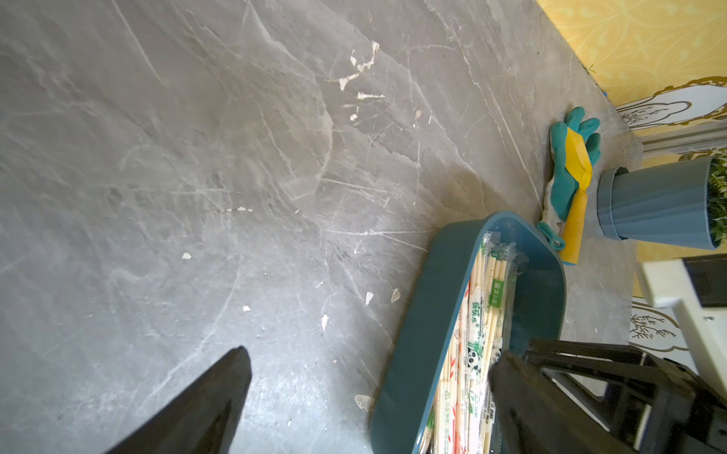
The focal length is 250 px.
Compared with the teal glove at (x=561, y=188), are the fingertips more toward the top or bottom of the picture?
bottom

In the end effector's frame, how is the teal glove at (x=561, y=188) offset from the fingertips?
right by 0.292m, down by 0.041m, forward by 0.294m

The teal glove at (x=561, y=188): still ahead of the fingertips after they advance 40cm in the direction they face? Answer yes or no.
no

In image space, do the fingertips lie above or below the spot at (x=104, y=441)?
above

